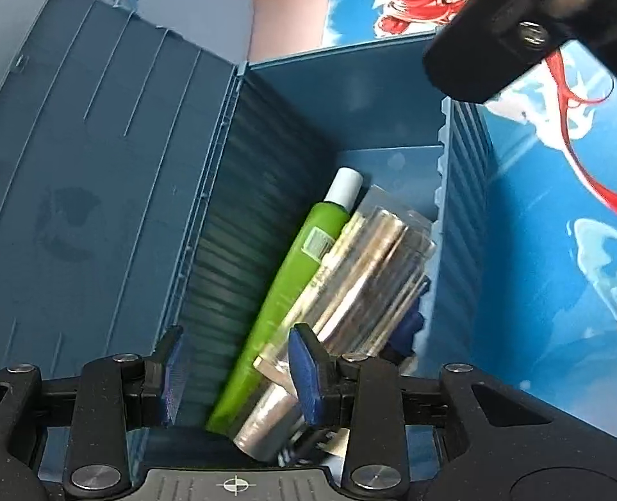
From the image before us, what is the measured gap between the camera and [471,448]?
70 millimetres

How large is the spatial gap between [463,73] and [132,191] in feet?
0.491

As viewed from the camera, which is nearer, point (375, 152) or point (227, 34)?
point (375, 152)

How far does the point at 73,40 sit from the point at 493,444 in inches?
8.46

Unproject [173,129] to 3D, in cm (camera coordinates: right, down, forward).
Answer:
(-6.1, -5.5, 20.8)

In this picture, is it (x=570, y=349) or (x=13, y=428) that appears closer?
(x=13, y=428)

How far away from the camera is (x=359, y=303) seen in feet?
0.635

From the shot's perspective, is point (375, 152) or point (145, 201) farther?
point (375, 152)

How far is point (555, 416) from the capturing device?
0.078 m

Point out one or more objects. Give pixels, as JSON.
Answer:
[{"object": "tube", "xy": [289, 284]}]

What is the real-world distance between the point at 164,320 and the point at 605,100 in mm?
263

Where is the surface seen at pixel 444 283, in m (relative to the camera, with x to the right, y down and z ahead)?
(0.047, 0.012, 0.161)

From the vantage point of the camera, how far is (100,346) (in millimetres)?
181

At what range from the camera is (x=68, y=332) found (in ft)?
0.568

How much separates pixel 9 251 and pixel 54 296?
1.01 inches

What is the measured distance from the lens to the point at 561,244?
22.1 centimetres

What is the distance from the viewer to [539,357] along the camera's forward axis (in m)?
0.210

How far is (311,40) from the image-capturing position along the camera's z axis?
1.158 feet
